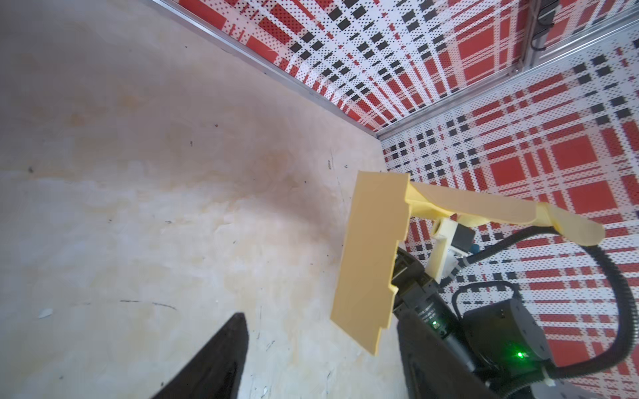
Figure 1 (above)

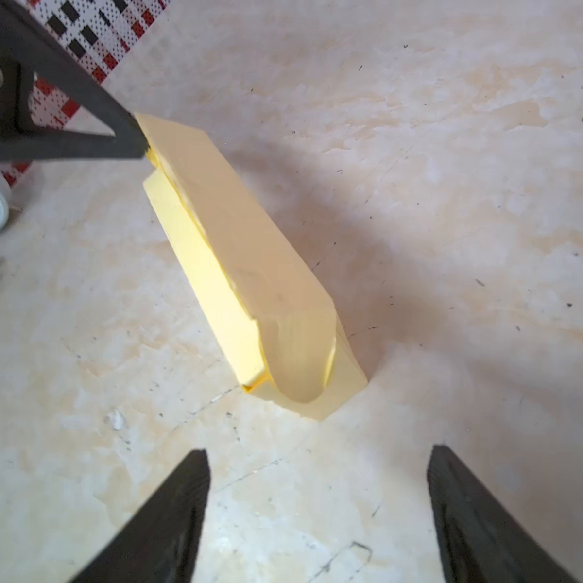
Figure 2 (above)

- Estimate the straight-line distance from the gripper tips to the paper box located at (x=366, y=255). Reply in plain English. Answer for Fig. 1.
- I'd put it at 2.1 inches.
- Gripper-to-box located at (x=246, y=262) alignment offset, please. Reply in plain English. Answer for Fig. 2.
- Needs 1.0 inches left and 1.3 inches up to point at the box located at (x=246, y=262).
